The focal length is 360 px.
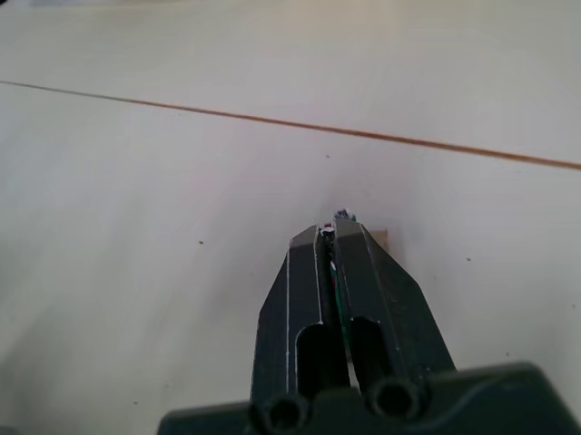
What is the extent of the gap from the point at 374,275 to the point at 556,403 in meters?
0.033

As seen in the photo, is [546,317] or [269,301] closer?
[269,301]

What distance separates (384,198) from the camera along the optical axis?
14.3 cm

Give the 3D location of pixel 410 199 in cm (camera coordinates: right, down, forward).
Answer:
(4.6, -0.6, 13.9)

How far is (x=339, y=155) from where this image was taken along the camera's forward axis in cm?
16.3

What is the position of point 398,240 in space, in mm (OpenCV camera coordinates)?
(38, 10, 128)

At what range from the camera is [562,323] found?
10.4cm

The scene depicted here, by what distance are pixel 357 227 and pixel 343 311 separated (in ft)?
0.094

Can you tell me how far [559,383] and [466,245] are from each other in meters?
0.046

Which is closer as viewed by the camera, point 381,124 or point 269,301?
point 269,301

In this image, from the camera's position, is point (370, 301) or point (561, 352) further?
point (561, 352)

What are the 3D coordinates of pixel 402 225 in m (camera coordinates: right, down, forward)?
(0.041, 0.004, 0.132)

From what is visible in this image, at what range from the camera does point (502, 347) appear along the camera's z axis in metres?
0.102

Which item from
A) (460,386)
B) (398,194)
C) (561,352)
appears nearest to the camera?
(460,386)

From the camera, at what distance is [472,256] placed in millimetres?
120

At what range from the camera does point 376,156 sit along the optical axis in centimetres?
15.9

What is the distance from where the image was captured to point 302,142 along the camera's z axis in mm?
171

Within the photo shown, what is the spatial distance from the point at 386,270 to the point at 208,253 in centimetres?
8.4

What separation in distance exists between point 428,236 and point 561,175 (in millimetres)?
63

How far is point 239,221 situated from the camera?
14.6cm

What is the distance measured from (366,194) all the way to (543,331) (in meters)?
0.074

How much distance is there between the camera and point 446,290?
0.113 metres

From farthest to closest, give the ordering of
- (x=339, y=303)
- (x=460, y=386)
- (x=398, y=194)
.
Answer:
(x=398, y=194) → (x=339, y=303) → (x=460, y=386)
